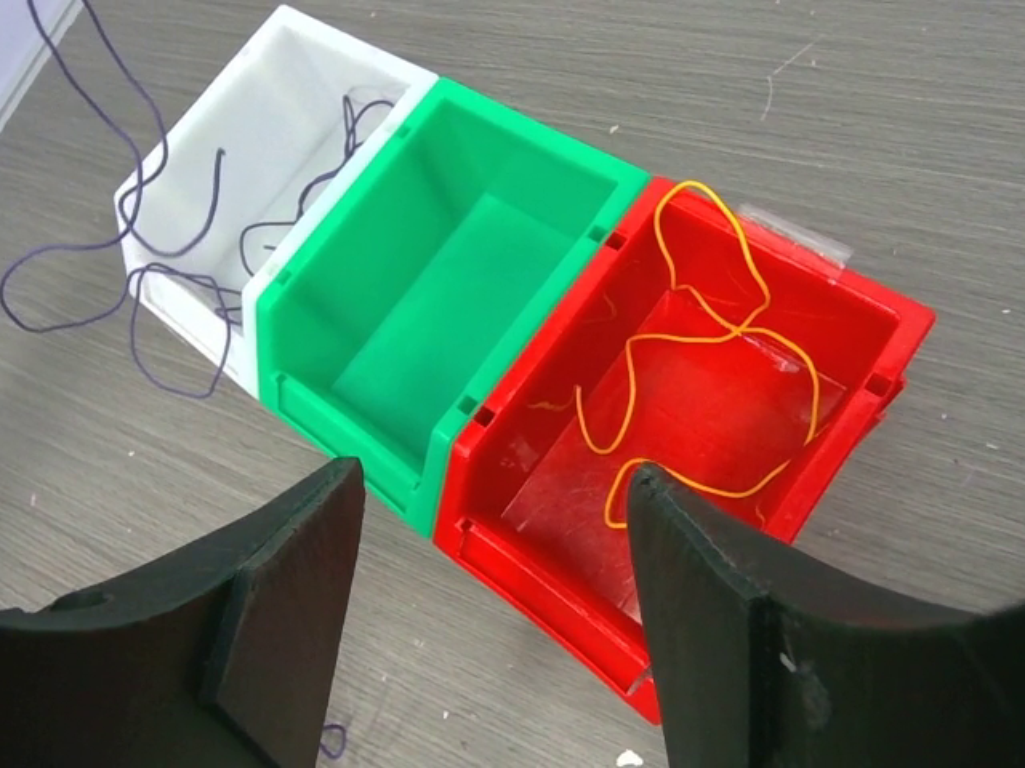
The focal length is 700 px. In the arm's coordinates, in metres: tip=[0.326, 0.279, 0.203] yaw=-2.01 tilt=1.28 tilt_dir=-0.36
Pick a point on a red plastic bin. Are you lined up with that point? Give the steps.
Red plastic bin: at (723, 408)
Going straight down, the gripper lands at: (597, 582)
Offset right in the picture ≈ 0.064 m
Offset up in the picture ≈ 0.076 m
Picture right, in the arm's axes = (cos(yaw), sin(yaw)) = (cos(-2.01), sin(-2.01)) = (-0.425, -0.905)
Picture up, in the arm's axes = (-sin(yaw), cos(yaw)) = (0.905, -0.425)
Move = offset right * picture right + offset up * picture up = 0.064 * (-0.425, -0.905) + 0.076 * (0.905, -0.425) = (0.042, -0.090) m
Goal = tip + move = (0.326, 0.279) + (0.042, -0.090) = (0.368, 0.189) m
Length of the move = sqrt(0.042^2 + (-0.090)^2) = 0.099 m
Lined up (within 0.02 m)? 0.099 >= 0.02, so no
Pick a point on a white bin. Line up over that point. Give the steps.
White bin: at (265, 116)
Going straight down, the gripper lands at: (597, 582)
Offset right in the picture ≈ -0.170 m
Offset up in the picture ≈ 0.258 m
Picture right, in the arm's axes = (cos(yaw), sin(yaw)) = (cos(-2.01), sin(-2.01)) = (-0.425, -0.905)
Picture up, in the arm's axes = (-sin(yaw), cos(yaw)) = (0.905, -0.425)
Move = offset right * picture right + offset up * picture up = -0.170 * (-0.425, -0.905) + 0.258 * (0.905, -0.425) = (0.306, 0.044) m
Goal = tip + move = (0.326, 0.279) + (0.306, 0.044) = (0.632, 0.323) m
Length of the move = sqrt(0.306^2 + 0.044^2) = 0.309 m
Already lined up (within 0.02 m)? 0.309 >= 0.02, so no
